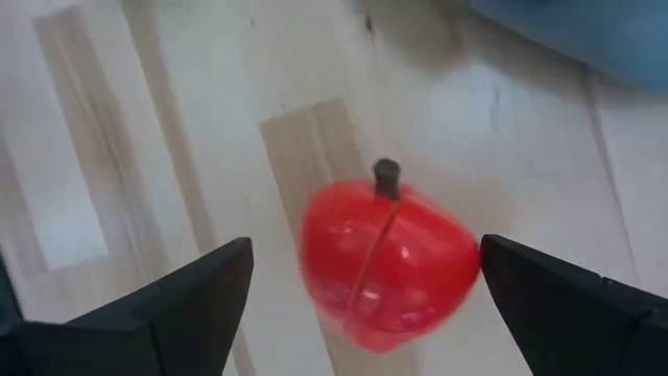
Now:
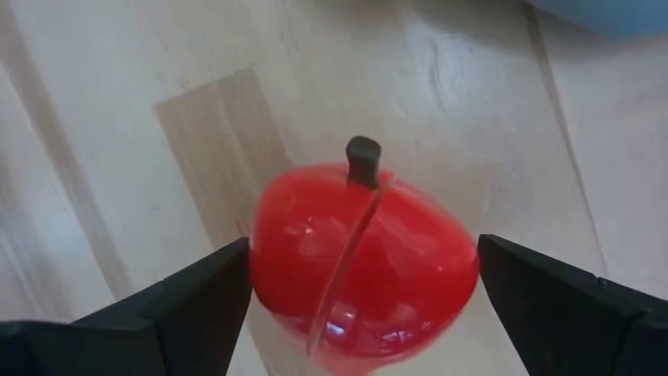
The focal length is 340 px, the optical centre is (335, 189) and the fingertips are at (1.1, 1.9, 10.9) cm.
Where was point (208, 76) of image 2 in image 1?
[305, 101]
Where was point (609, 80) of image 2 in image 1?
[649, 127]
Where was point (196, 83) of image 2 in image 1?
[295, 106]
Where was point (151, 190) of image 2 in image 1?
[248, 190]
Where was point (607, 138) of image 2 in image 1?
[646, 176]
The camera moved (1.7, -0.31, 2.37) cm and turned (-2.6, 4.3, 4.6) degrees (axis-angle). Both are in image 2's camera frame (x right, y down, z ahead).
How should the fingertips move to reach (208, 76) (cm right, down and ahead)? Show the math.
Same point in image 1: (305, 101)
Lens distortion: small
With the camera's turn undone = (305, 101) rotated by (2.6, -4.3, -4.6) degrees = (271, 87)
Shift in x = 271 - 208 = 63 px
Pixels from centre = 271 - 335 = -64 px
Depth = (focal length * move right - pixels from centre * move ahead) / shift = (340 * 1.7 - (-64) * 2.37) / 63 = (578 - (-151.68)) / 63 = 729.68 / 63 = 11.6 cm
Right of the camera = (x - centre x) * depth / focal length = (208 - 335) * 11.6 / 340 = -4.3 cm
Down from the camera = (y - centre y) * depth / focal length = (76 - 189) * 11.6 / 340 = -3.9 cm
Offset = (right, down, depth) - fingertips = (-4.3, -3.9, 11.6) - (1.1, 1.9, 10.9) = (-5.4, -5.8, 0.7) cm
Is that point where the fingertips would close? no
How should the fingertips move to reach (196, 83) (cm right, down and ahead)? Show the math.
Same point in image 1: (295, 106)
Lens distortion: small
With the camera's turn undone = (295, 106) rotated by (2.6, -4.3, -4.6) degrees = (261, 93)
Shift in x = 261 - 196 = 65 px
Pixels from centre = 261 - 335 = -74 px
Depth = (focal length * move right - pixels from centre * move ahead) / shift = (340 * 1.7 - (-74) * 2.37) / 65 = (578 - (-175.38)) / 65 = 753.38 / 65 = 11.6 cm
Right of the camera = (x - centre x) * depth / focal length = (196 - 335) * 11.6 / 340 = -4.7 cm
Down from the camera = (y - centre y) * depth / focal length = (83 - 189) * 11.6 / 340 = -3.6 cm
Offset = (right, down, depth) - fingertips = (-4.7, -3.6, 11.6) - (1.1, 1.9, 10.9) = (-5.8, -5.5, 0.7) cm
Is that point where the fingertips would close? no
